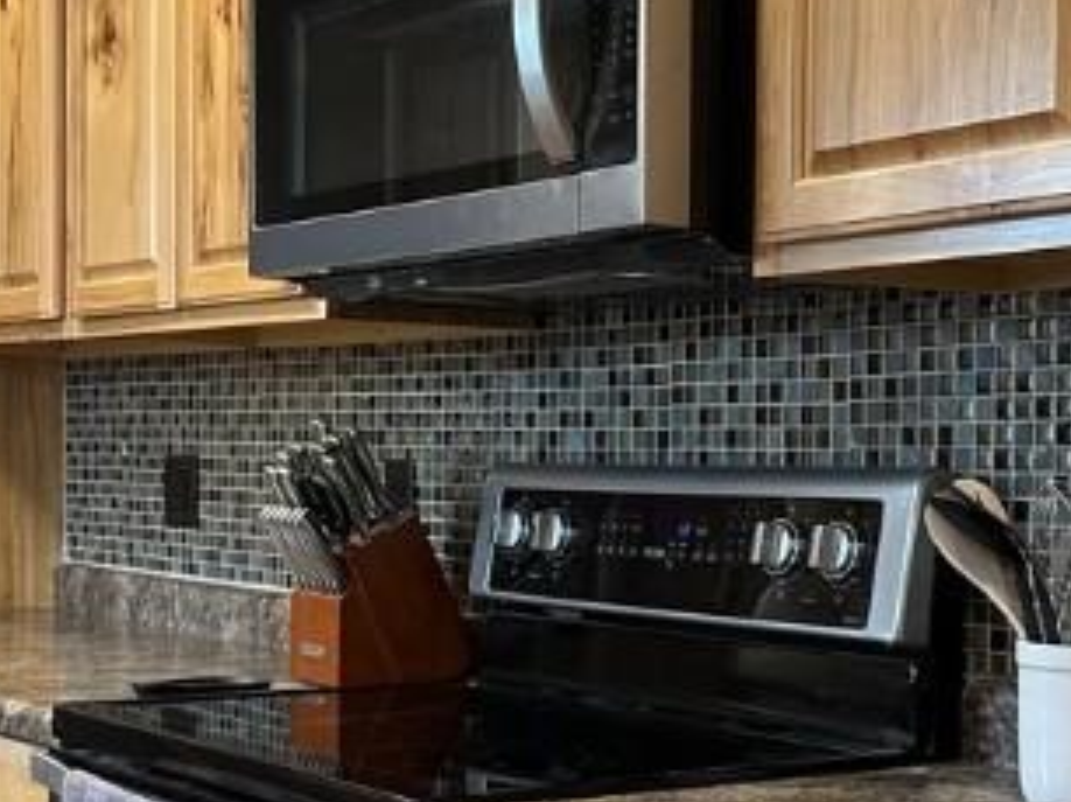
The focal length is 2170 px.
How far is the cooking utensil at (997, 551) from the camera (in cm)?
167.8
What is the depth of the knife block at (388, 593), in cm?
250.4
